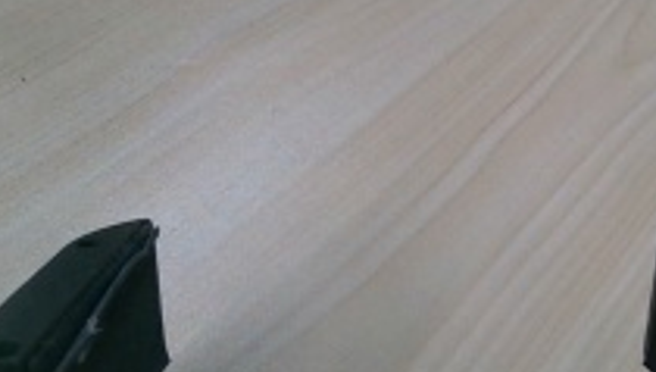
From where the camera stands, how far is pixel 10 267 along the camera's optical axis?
0.130 m

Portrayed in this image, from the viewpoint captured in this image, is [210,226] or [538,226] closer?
[210,226]

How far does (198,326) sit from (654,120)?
140 millimetres

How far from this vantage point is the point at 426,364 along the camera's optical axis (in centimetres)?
14.0

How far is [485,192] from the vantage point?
0.165 m

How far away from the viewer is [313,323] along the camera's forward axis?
13.9 cm

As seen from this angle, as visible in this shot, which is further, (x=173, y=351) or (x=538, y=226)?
(x=538, y=226)

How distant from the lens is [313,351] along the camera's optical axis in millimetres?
136

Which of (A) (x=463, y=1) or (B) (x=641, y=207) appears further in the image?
(A) (x=463, y=1)

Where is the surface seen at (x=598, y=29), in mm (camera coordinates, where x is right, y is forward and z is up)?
(82, 205, 47)

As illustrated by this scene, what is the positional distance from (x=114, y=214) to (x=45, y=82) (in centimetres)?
3.5

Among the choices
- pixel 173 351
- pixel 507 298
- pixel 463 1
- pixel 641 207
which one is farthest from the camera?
pixel 463 1

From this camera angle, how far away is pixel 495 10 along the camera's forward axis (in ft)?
0.648

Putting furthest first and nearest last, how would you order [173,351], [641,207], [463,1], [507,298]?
[463,1]
[641,207]
[507,298]
[173,351]

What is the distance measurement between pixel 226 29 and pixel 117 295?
103 mm

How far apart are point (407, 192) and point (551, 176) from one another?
41mm

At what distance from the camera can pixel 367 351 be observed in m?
0.138

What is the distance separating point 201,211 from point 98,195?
0.83 inches

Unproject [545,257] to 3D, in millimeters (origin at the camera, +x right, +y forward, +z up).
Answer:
(52, 160, -17)

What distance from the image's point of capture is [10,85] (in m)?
0.149

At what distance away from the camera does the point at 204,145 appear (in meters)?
0.153

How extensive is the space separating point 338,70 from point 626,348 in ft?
0.314

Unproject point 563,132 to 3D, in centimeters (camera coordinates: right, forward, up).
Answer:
(6.3, 18.1, 1.4)
